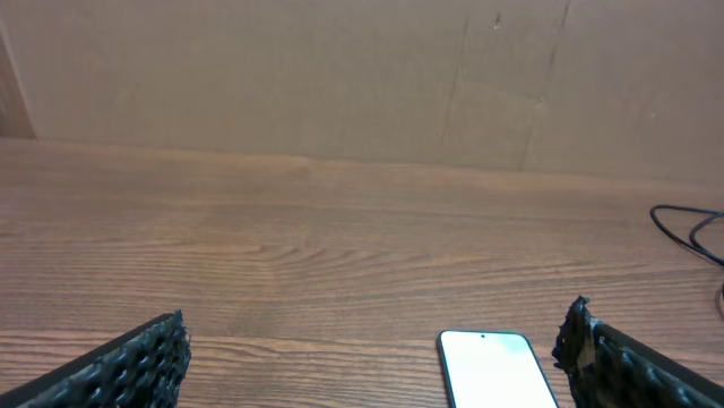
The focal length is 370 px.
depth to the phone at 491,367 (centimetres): 28.1
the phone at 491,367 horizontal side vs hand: right
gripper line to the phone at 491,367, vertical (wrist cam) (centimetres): down: 16.4
